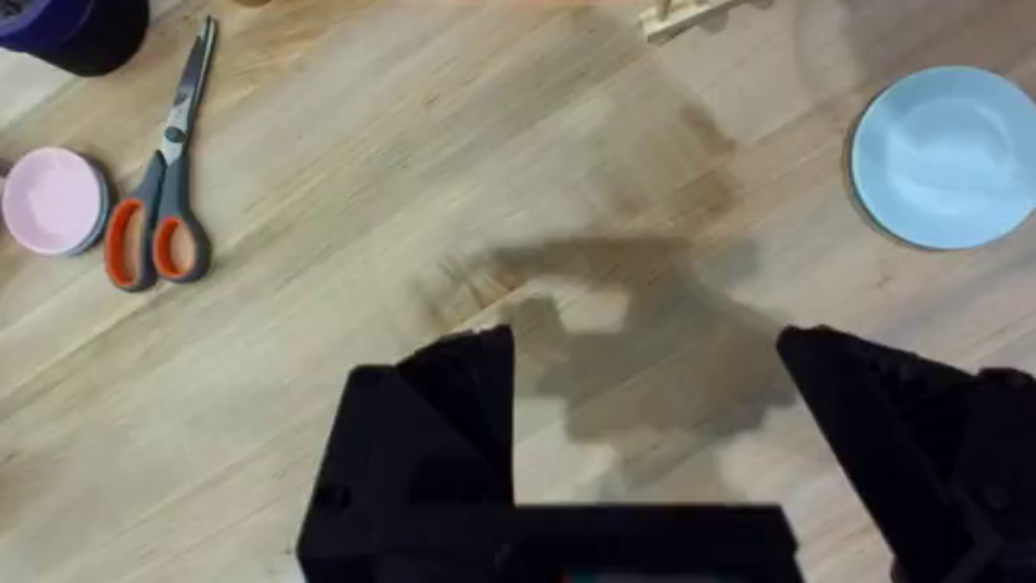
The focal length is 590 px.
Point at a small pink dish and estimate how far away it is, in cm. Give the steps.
Location: (52, 198)
Edge pixels: (55, 148), (55, 255)
Size in pixels = 255 − 148 = 107 px
Physical size ≈ 7.9 cm
Distance = focal length × physical size ÷ size in pixels = 590 × 7.9 ÷ 107 = 43.6 cm
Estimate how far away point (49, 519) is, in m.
0.449
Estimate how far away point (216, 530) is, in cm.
43.2
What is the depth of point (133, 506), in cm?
44.0
